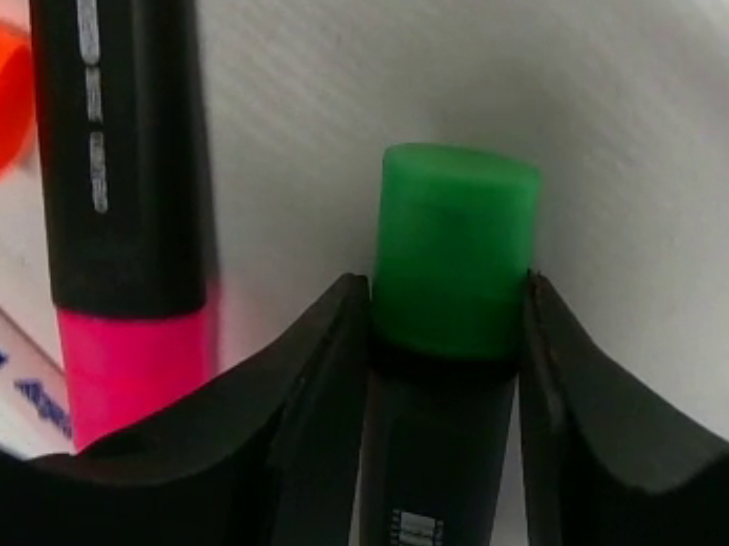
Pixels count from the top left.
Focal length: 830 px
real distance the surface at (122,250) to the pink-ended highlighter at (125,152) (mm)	17
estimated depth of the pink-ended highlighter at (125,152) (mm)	139
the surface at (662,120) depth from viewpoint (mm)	129
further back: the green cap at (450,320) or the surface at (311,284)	surface at (311,284)
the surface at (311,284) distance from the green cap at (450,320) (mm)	34
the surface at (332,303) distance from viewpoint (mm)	130
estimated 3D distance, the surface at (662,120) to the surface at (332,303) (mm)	61
